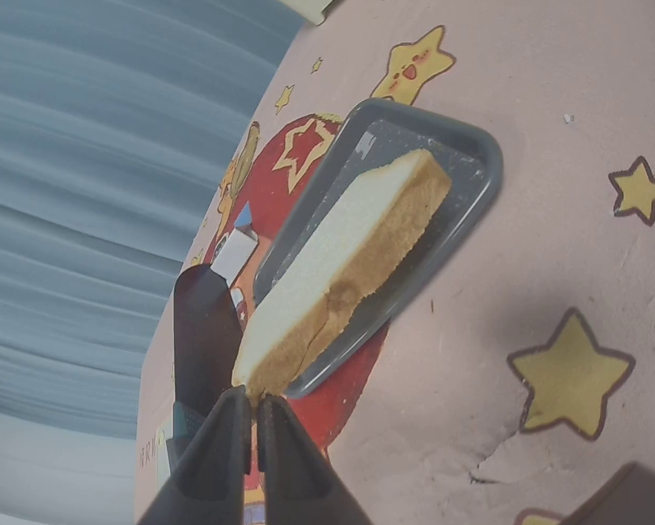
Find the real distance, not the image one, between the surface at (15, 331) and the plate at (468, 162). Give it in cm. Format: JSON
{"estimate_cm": 205.1}
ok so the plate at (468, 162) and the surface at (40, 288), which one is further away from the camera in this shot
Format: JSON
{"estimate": "surface at (40, 288)"}
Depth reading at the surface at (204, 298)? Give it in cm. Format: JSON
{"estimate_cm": 21.6}
